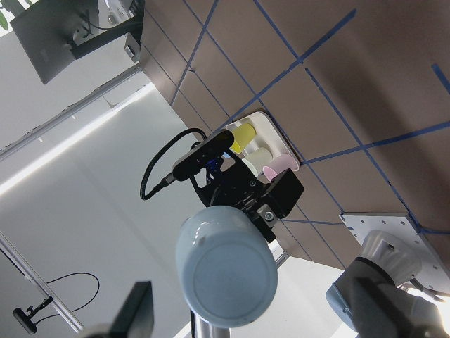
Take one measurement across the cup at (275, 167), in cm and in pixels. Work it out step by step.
Physical size ≈ 10.3 cm
Opposite edges: (263, 173), (294, 160)
Apparent size = √((294 - 263)² + (173 - 160)²) = 34 px
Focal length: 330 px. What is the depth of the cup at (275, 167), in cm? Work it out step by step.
Depth = focal length × physical size / apparent size = 330 × 10.3 / 34 = 100.0 cm
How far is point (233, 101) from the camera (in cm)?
106.2
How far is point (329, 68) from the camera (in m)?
0.663
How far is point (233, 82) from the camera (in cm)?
98.0
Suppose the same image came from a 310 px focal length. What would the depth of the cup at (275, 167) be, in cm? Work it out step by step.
Depth = focal length × physical size / apparent size = 310 × 10.3 / 34 = 93.9 cm
